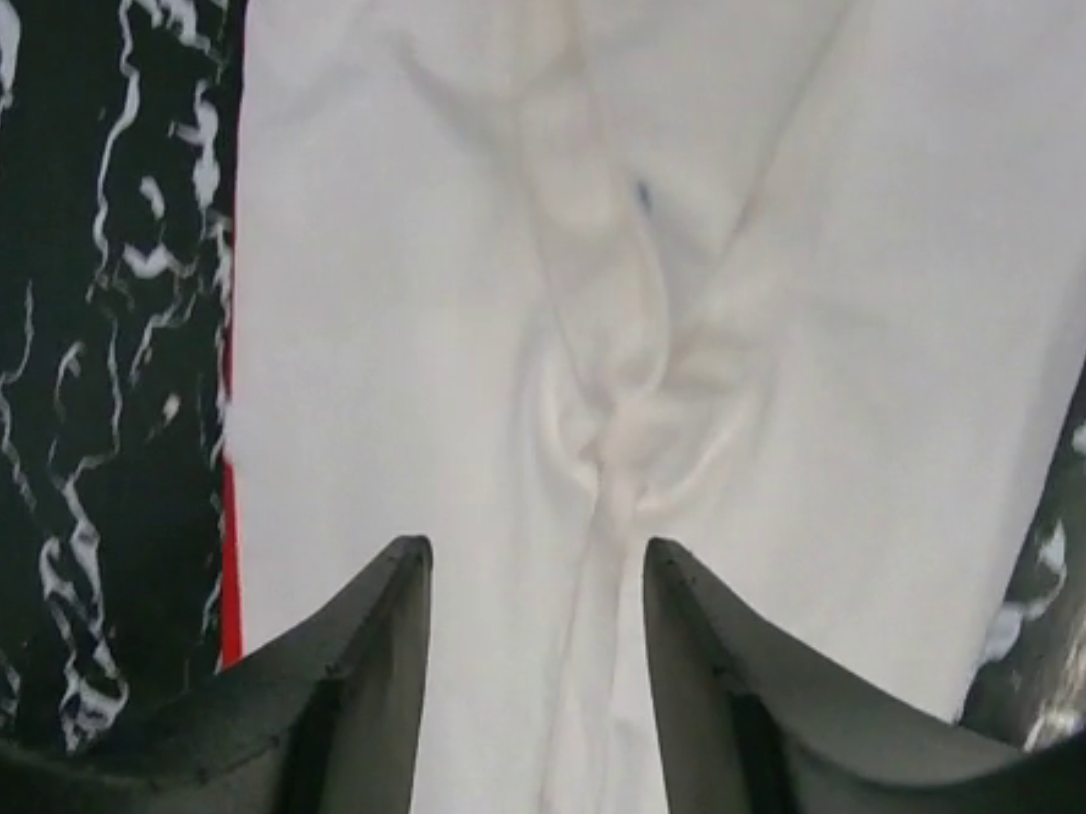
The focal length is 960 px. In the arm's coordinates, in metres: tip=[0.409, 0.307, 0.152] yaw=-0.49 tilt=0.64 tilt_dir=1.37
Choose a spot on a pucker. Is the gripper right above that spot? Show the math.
Pucker: at (622, 426)
Where the gripper would land: (634, 390)
Gap right in the image ≈ -0.003 m
Gap up in the image ≈ -0.011 m
Image right, in the arm's axes = (cos(yaw), sin(yaw)) = (cos(-0.49), sin(-0.49)) = (0.882, -0.471)
Image up, in the arm's axes = (-sin(yaw), cos(yaw)) = (0.471, 0.882)
Move = gap right × image right + gap up × image up = -0.003 × (0.882, -0.471) + (-0.011) × (0.471, 0.882) = (-0.008, -0.008) m
Target = tip + move = (0.409, 0.307) + (-0.008, -0.008) = (0.401, 0.299) m
Distance to move = √((-0.008)² + (-0.008)²) = 0.011 m
Lined up (within 0.02 m)? 0.011 < 0.02, so yes
